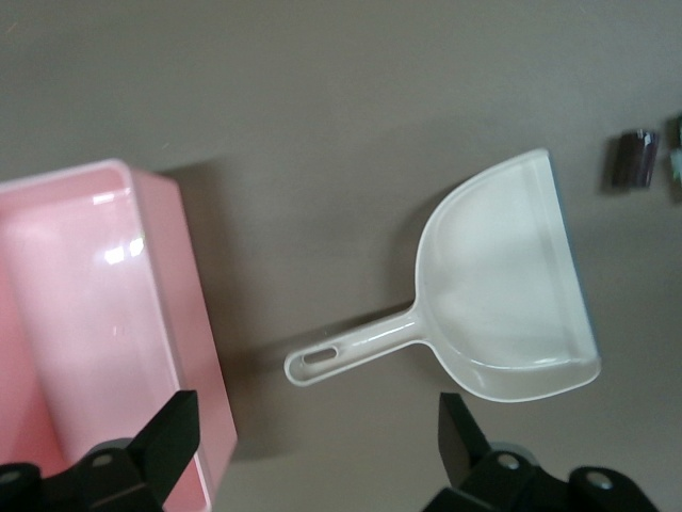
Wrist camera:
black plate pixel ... Not in view.
dustpan (x, y) ... (512, 288)
pixel of the bin ... (101, 320)
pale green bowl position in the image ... No pale green bowl in view.
the surface at (244, 482) observed depth ... 0.47 m.
camera range to the surface at (600, 22) ... 0.39 m.
the dark block at (636, 159) ↔ the surface at (193, 230) distance ... 0.45 m.
